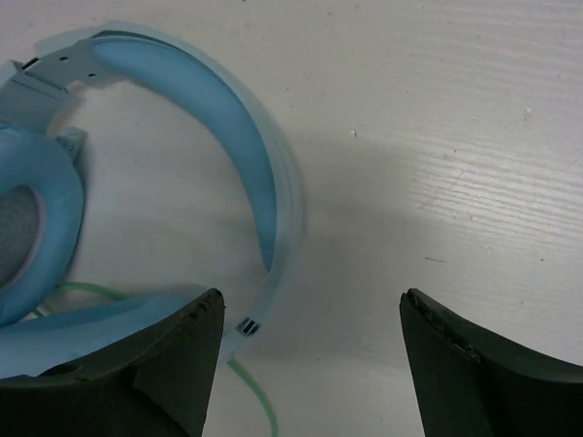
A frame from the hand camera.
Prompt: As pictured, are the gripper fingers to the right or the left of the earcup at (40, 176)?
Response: right

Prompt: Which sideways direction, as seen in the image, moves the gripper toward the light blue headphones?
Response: left

